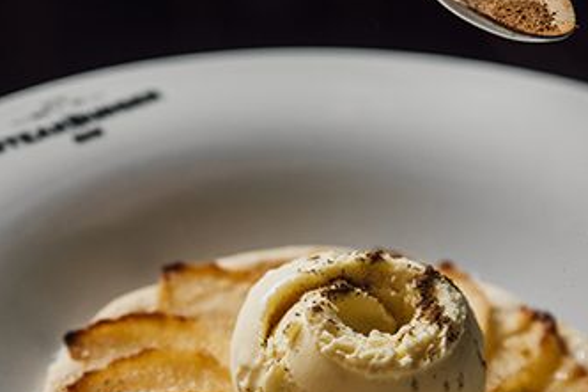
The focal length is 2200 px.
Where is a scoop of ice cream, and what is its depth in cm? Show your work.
Location: (358, 360)
Opposite edges: (232, 341), (484, 382)
Span in pixels = sqrt((484 - 232)**2 + (382 - 341)**2) = 255 px
Actual span ~ 5.7 cm
Distance from the camera = focal length * actual span / span in pixels = 2200 * 5.7 / 255 = 49.2 cm
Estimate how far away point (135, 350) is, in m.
0.535
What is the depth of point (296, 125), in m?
0.608
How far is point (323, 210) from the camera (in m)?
0.594
